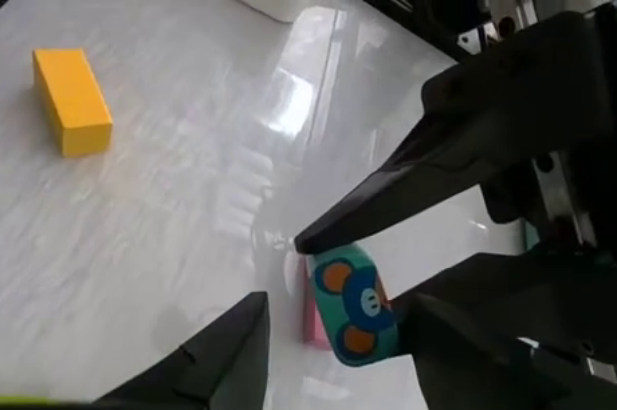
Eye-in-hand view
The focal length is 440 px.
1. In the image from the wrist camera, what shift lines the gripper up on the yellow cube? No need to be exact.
141 millimetres to the left, 38 millimetres up
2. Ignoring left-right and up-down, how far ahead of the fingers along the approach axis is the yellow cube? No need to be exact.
around 174 millimetres
